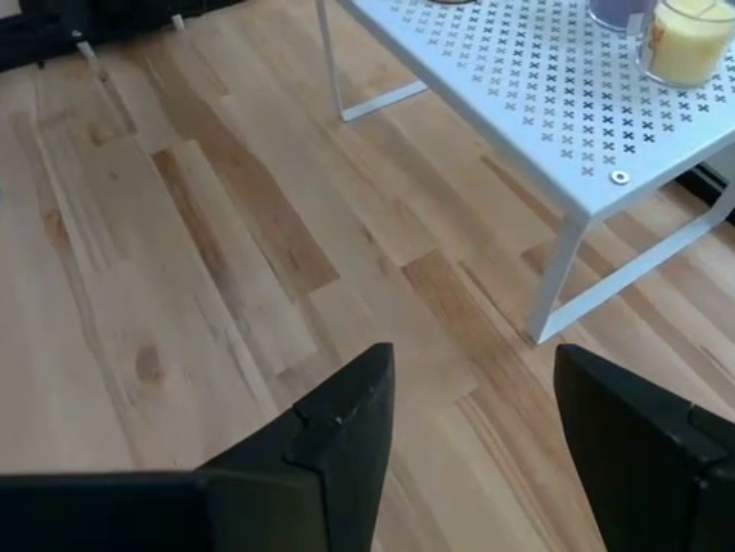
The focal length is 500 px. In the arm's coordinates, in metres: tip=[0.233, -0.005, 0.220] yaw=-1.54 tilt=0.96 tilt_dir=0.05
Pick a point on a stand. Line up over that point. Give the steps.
Stand: pixel (596, 106)
Spot straight below the gripper: (461, 527)
Gap right in the image ≈ 0.083 m
Gap up in the image ≈ 0.201 m
Image right, in the arm's axes = (cos(yaw), sin(yaw)) = (cos(-1.54), sin(-1.54)) = (0.031, -1.000)
Image up, in the arm's axes = (-sin(yaw), cos(yaw)) = (1.000, 0.031)
Move = gap right × image right + gap up × image up = 0.083 × (0.031, -1.000) + 0.201 × (1.000, 0.031) = (0.204, -0.077) m
New position = tip + move = (0.233, -0.005) + (0.204, -0.077) = (0.437, -0.082) m
Length of the move = √(0.204² + (-0.077)²) = 0.218 m
Already lined up (within 0.02 m)? 0.218 ≥ 0.02, so no
